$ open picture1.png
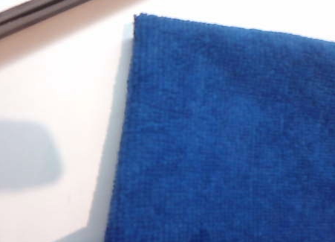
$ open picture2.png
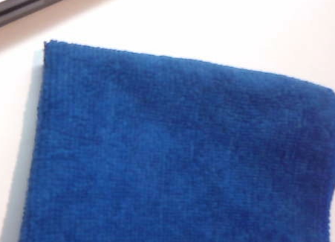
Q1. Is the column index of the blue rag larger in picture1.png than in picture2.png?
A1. yes

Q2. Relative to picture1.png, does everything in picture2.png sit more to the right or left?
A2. left

